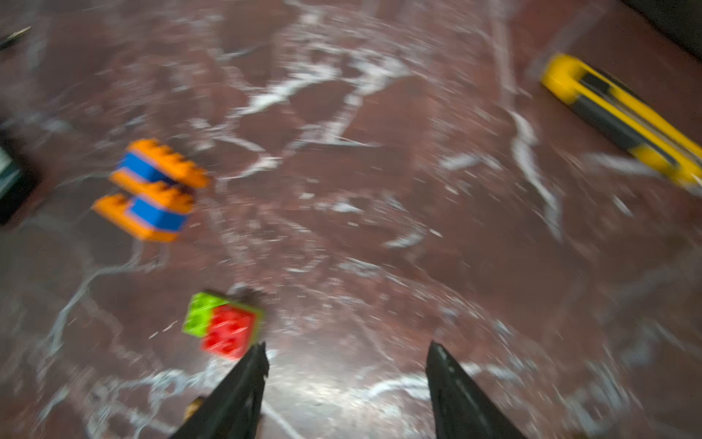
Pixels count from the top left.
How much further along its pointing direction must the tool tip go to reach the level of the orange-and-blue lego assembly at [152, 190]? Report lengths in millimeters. Estimated 150 millimeters.
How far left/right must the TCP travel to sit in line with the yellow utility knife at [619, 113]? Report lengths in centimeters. About 22.6 centimeters right, I think.
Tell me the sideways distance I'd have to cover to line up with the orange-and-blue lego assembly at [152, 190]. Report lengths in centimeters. 18.0 centimeters left, approximately.
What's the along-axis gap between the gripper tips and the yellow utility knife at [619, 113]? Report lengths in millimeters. 157 millimeters in the pointing direction.
